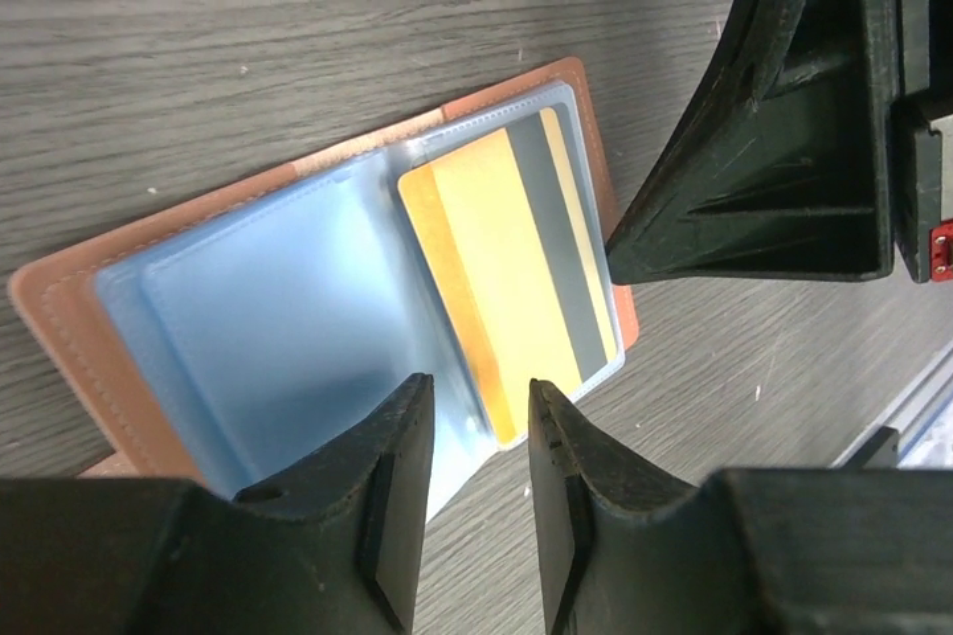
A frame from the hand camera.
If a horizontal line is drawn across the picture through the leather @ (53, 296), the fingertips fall below it.
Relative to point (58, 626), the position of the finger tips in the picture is higher.
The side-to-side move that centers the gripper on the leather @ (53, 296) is 8.1 cm left.
